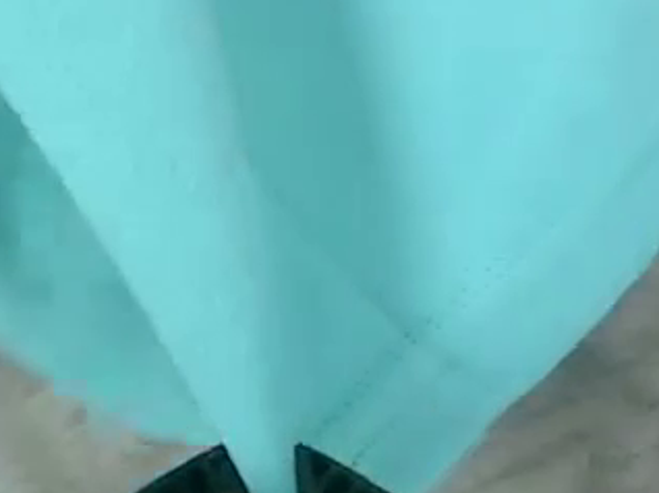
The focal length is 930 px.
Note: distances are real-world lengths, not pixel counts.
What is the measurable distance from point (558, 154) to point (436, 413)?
5.7cm

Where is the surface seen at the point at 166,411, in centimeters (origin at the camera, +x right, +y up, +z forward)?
(-3.4, -3.5, 19.5)

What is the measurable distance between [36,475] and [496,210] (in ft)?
0.37

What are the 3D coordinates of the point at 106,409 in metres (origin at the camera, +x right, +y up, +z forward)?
(-0.047, -0.034, 0.196)

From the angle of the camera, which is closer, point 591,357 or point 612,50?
point 612,50

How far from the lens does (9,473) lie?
0.20 m

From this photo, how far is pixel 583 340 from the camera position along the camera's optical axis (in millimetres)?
204

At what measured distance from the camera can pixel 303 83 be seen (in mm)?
171

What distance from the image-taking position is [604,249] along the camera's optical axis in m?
0.19

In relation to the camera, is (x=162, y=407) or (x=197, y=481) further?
(x=162, y=407)

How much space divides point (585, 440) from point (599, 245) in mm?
52

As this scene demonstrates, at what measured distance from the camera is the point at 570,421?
0.21 m

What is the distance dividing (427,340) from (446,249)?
0.02 metres

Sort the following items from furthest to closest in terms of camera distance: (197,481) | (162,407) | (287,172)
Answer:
(162,407) > (287,172) > (197,481)

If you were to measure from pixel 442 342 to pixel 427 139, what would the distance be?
0.132 feet

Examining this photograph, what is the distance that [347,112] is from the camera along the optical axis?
173 millimetres

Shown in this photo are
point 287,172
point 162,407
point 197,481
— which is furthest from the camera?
point 162,407

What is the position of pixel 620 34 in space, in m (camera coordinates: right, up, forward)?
(0.054, 0.039, 0.177)

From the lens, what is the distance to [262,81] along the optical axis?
16.9cm

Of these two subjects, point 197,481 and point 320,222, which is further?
point 320,222

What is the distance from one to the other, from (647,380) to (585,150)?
0.06 m

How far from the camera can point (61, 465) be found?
19.9cm

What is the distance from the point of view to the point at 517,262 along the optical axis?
183 millimetres
